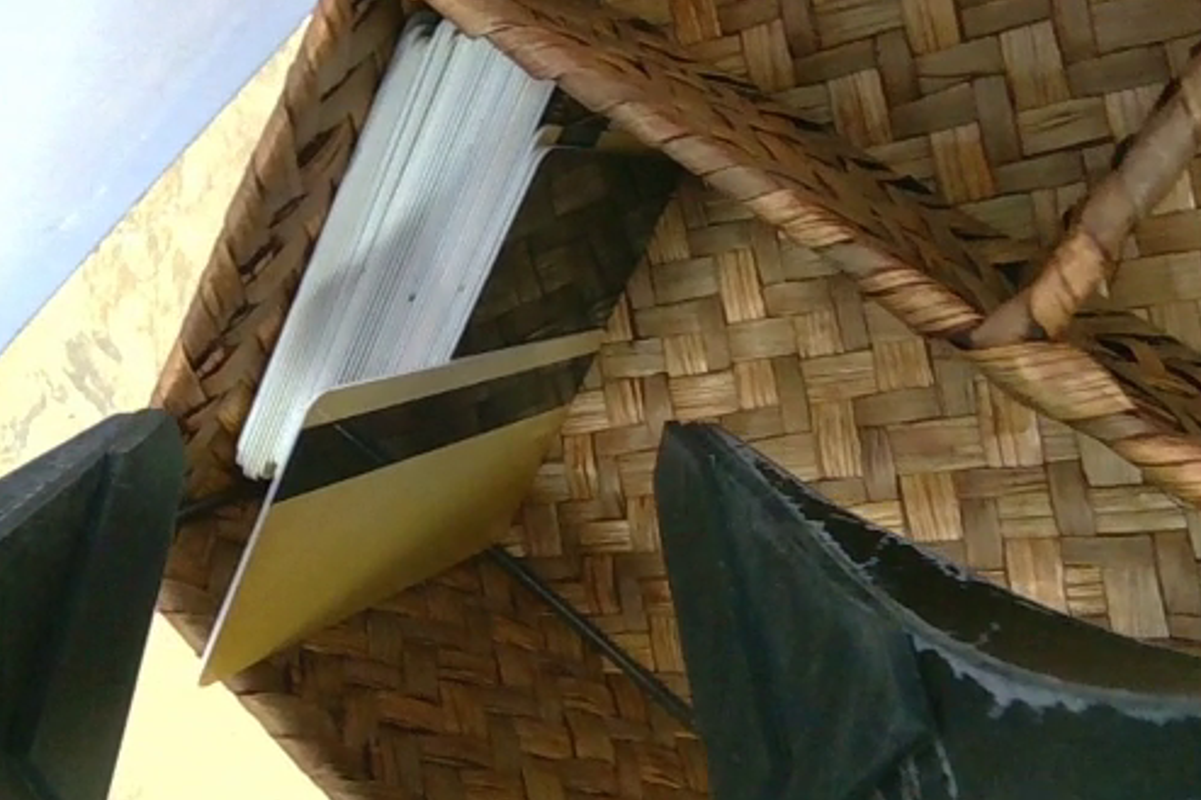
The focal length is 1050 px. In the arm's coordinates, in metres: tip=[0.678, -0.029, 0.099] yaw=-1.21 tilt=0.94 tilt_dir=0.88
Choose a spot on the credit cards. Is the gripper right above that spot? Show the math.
Credit cards: pixel (409, 224)
Spot straight below the gripper: (629, 371)
Offset right in the image: about -0.010 m
Offset up in the image: about 0.030 m
Image right, in the arm's axes = (cos(yaw), sin(yaw)) = (cos(-1.21), sin(-1.21)) = (0.353, -0.936)
Image up, in the arm's axes = (-sin(yaw), cos(yaw)) = (0.936, 0.353)
Move = offset right * image right + offset up * image up = -0.010 * (0.353, -0.936) + 0.030 * (0.936, 0.353) = (0.025, 0.020) m
Goal = tip + move = (0.678, -0.029) + (0.025, 0.020) = (0.703, -0.009) m
Distance to move = sqrt(0.025^2 + 0.020^2) = 0.032 m
Lined up (within 0.02 m)? 0.032 >= 0.02, so no
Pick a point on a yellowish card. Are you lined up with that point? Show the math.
Yellowish card: pixel (397, 516)
Spot straight below the gripper: (629, 371)
Offset right in the image: about -0.019 m
Offset up in the image: about -0.020 m
Image right, in the arm's axes = (cos(yaw), sin(yaw)) = (cos(-1.21), sin(-1.21)) = (0.353, -0.936)
Image up, in the arm's axes = (-sin(yaw), cos(yaw)) = (0.936, 0.353)
Move = offset right * image right + offset up * image up = -0.019 * (0.353, -0.936) + (-0.020) * (0.936, 0.353) = (-0.025, 0.011) m
Goal = tip + move = (0.678, -0.029) + (-0.025, 0.011) = (0.653, -0.018) m
Distance to move = sqrt((-0.025)^2 + 0.011^2) = 0.027 m
Lined up (within 0.02 m)? 0.027 >= 0.02, so no
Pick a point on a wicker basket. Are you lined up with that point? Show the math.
Wicker basket: pixel (1005, 18)
Spot straight below the gripper: (629, 371)
Offset right in the image: about 0.065 m
Offset up in the image: about 0.063 m
Image right, in the arm's axes = (cos(yaw), sin(yaw)) = (cos(-1.21), sin(-1.21)) = (0.353, -0.936)
Image up, in the arm's axes = (-sin(yaw), cos(yaw)) = (0.936, 0.353)
Move = offset right * image right + offset up * image up = 0.065 * (0.353, -0.936) + 0.063 * (0.936, 0.353) = (0.082, -0.039) m
Goal = tip + move = (0.678, -0.029) + (0.082, -0.039) = (0.760, -0.068) m
Distance to move = sqrt(0.082^2 + (-0.039)^2) = 0.091 m
Lined up (within 0.02 m)? 0.091 >= 0.02, so no
